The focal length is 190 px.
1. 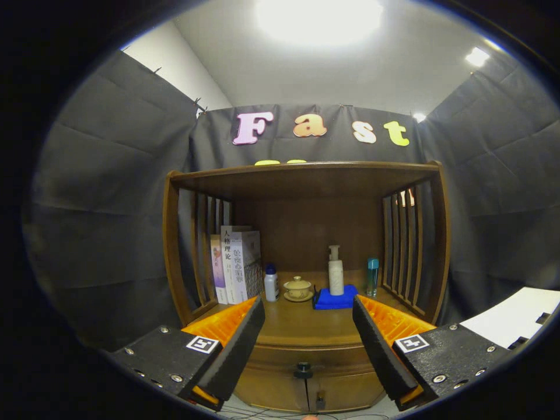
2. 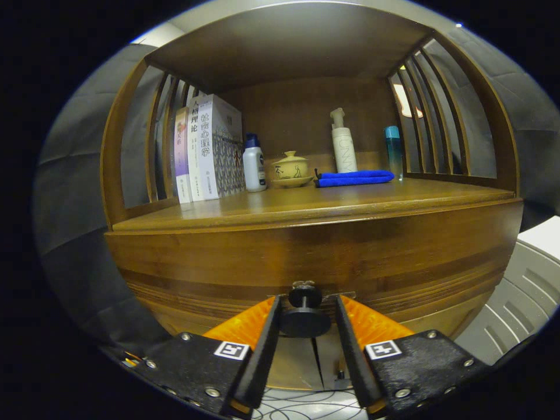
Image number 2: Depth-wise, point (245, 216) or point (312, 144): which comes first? Point (245, 216).
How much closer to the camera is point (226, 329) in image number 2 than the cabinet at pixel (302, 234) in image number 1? 561 mm.
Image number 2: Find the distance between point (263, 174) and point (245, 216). 267 mm.
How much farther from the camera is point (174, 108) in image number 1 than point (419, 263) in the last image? 912 mm.
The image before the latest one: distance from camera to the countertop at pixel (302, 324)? 375 mm.
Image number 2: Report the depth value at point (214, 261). 154 mm.
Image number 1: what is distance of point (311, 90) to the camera 2219 mm.
